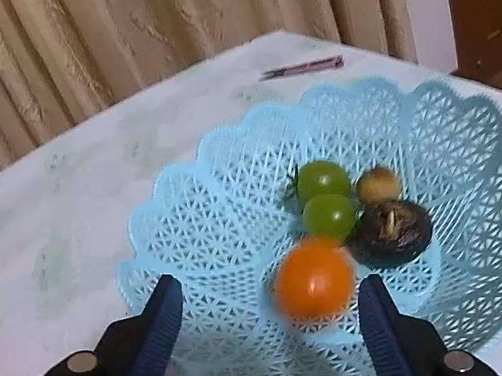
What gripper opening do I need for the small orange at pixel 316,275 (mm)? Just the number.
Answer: 36
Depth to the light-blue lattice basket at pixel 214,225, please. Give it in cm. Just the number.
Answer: 24.8
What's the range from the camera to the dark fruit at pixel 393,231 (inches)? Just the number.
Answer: 7.5
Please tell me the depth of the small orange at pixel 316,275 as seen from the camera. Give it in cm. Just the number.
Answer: 17.6
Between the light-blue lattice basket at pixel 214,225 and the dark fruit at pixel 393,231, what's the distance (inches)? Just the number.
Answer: 4.3
